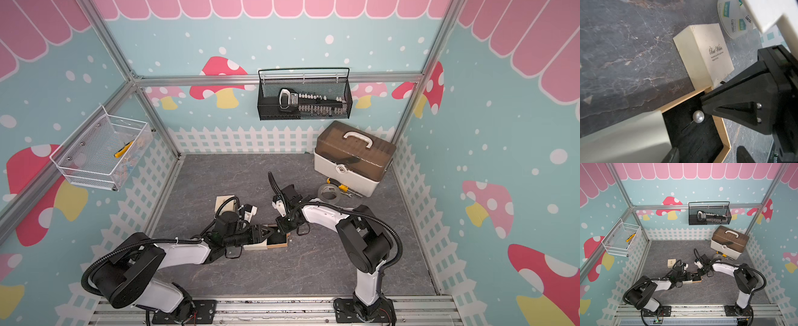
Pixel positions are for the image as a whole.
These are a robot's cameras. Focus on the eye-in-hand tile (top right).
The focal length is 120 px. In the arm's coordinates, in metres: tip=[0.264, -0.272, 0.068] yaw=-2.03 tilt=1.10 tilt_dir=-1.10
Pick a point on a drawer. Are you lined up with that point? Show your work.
Drawer: at (697, 140)
Spot straight below the gripper: (679, 149)
Offset right in the picture ~ 0.026 m
Offset up in the picture ~ 0.007 m
Picture right, in the arm's axes = (cos(yaw), sin(yaw)) = (cos(-2.03), sin(-2.03)) = (-0.443, -0.896)
Picture up, in the arm's axes = (-sin(yaw), cos(yaw)) = (0.896, -0.443)
Move = offset right * picture right + offset up * picture up = 0.026 * (-0.443, -0.896) + 0.007 * (0.896, -0.443) = (-0.005, -0.026) m
New position = tip + move = (0.264, -0.272) + (-0.005, -0.026) = (0.259, -0.298) m
Distance to move = sqrt((-0.005)**2 + (-0.026)**2) = 0.026 m
Lined up (within 0.02 m)? 0.026 >= 0.02, so no
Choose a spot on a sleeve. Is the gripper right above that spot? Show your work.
Sleeve: at (610, 146)
Spot straight below the gripper: (679, 149)
Offset right in the picture ~ -0.060 m
Offset up in the picture ~ 0.009 m
Picture right, in the arm's axes = (cos(yaw), sin(yaw)) = (cos(-2.03), sin(-2.03)) = (-0.443, -0.896)
Picture up, in the arm's axes = (-sin(yaw), cos(yaw)) = (0.896, -0.443)
Move = offset right * picture right + offset up * picture up = -0.060 * (-0.443, -0.896) + 0.009 * (0.896, -0.443) = (0.035, 0.050) m
New position = tip + move = (0.264, -0.272) + (0.035, 0.050) = (0.299, -0.222) m
Distance to move = sqrt(0.035**2 + 0.050**2) = 0.061 m
Lined up (within 0.02 m)? 0.061 >= 0.02, so no
